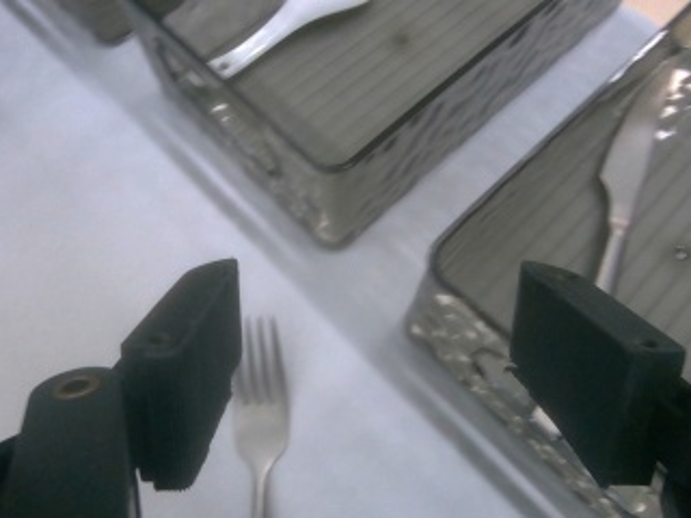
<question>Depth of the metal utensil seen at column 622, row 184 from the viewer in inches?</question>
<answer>about 10.0 in</answer>
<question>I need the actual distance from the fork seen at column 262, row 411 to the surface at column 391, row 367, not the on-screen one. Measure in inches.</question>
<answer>about 2.4 in</answer>
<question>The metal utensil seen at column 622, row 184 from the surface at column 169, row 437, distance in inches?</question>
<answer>about 10.3 in</answer>
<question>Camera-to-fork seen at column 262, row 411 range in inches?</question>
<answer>about 8.2 in</answer>
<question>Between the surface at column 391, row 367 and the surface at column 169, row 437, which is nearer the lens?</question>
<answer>the surface at column 169, row 437</answer>
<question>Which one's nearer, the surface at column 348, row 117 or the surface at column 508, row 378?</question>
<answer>the surface at column 508, row 378</answer>
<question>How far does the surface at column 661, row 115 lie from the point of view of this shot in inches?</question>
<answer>about 10.7 in</answer>
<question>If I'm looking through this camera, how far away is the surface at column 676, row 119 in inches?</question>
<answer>about 10.7 in</answer>
